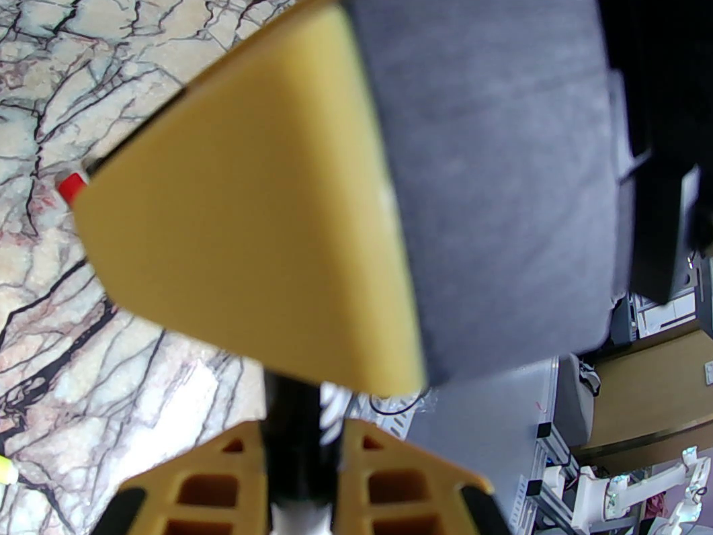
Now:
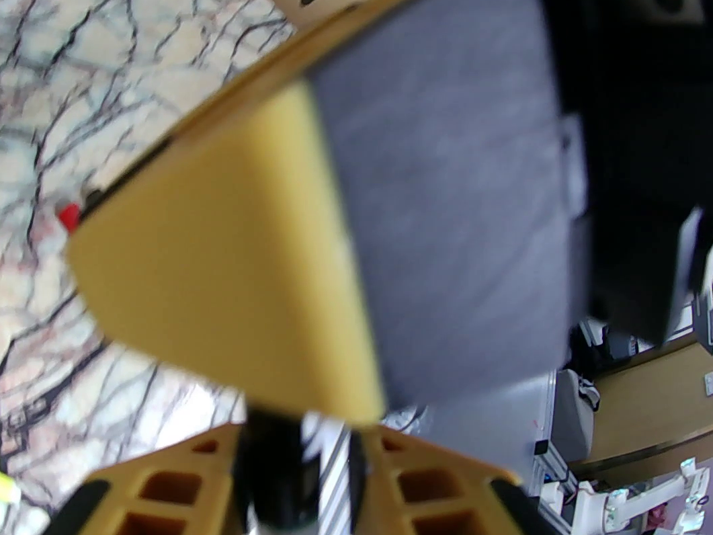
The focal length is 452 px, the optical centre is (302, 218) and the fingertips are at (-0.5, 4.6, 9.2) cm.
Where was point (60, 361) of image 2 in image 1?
[59, 337]
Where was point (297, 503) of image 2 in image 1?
[311, 480]
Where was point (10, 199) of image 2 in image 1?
[9, 172]
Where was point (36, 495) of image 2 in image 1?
[34, 476]
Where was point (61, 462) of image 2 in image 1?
[59, 441]
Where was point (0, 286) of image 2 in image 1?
out of view
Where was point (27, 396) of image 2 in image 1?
[25, 373]
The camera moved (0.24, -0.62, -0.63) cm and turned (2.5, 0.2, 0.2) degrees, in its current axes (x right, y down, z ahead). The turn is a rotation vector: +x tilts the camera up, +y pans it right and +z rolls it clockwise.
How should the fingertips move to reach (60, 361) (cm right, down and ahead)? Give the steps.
Match in image 1: (59, 337)
Lens distortion: small
With the camera's turn undone = (59, 337) rotated by (-2.5, -0.2, -0.2) degrees = (54, 359)
Shift in x = 54 - 60 = -6 px, too small to triangulate
Depth ~ 23.5 cm
Right of the camera ~ -14.9 cm
Down from the camera ~ 8.8 cm
From the fingertips = (right, down, depth) - fingertips = (-14.9, 8.8, 23.5) - (-0.5, 4.6, 9.2) = (-14.4, 4.2, 14.3) cm
If I closed now, would that point be between the fingertips? no
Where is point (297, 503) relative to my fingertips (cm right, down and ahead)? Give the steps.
Match in image 1: (311, 480)
Lens distortion: too large to triangulate
Depth ~ 8.0 cm
Right of the camera ~ -0.1 cm
Down from the camera ~ 6.0 cm
From the fingertips = (right, down, depth) - fingertips = (-0.1, 6.0, 8.0) - (-0.5, 4.6, 9.2) = (0.4, 1.4, -1.2) cm
If I closed now, would that point be between the fingertips? yes
